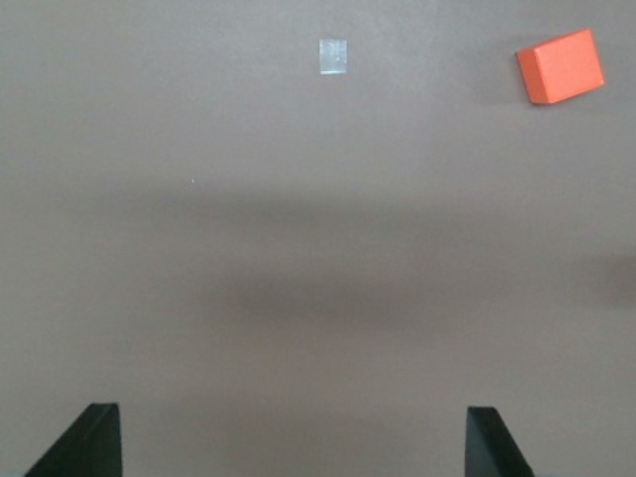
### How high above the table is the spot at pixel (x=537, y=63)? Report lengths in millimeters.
45 mm.

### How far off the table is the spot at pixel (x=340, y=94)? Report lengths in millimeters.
0 mm.

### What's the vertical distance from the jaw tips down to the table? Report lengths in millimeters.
396 mm.

